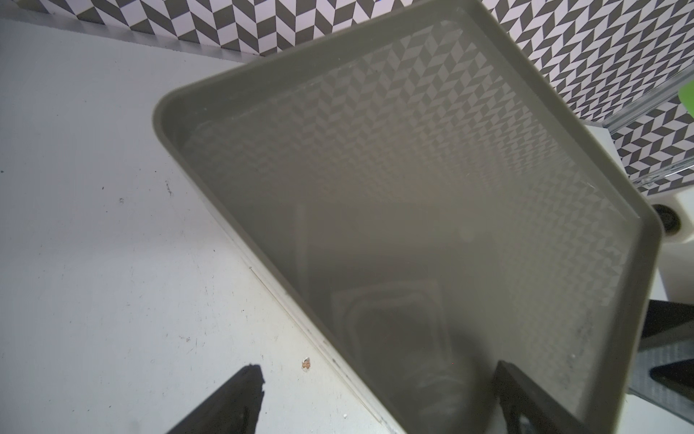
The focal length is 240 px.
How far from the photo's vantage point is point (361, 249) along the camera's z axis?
103mm

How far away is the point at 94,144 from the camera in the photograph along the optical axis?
0.853 feet

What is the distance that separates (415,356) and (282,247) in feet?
0.220

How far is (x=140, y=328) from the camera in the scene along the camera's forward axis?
0.226 meters

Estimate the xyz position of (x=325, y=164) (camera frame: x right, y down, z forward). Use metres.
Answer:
(-0.016, -0.026, 0.111)

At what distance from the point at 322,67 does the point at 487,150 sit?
0.324ft

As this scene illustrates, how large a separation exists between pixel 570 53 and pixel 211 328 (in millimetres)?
704

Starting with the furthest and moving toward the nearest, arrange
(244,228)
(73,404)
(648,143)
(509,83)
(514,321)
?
(648,143) > (73,404) > (509,83) > (514,321) > (244,228)

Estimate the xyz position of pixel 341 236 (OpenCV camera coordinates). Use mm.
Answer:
(-7, 4, 103)

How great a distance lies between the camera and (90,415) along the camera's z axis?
201mm

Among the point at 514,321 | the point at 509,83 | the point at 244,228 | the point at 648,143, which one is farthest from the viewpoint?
the point at 648,143

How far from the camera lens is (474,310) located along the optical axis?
109 mm

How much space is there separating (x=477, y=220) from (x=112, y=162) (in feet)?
1.176

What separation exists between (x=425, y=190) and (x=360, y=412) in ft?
0.840

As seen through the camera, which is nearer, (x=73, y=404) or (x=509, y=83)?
(x=509, y=83)

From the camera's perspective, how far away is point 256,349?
9.87 inches

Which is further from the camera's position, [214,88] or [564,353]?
[564,353]

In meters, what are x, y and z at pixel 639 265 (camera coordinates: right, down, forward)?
(0.169, 0.022, 0.146)

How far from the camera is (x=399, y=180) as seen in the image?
0.118 meters

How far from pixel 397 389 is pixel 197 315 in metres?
0.233

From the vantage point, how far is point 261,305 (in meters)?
0.264

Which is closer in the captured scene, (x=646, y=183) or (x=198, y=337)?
(x=198, y=337)

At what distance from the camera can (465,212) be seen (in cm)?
12.3
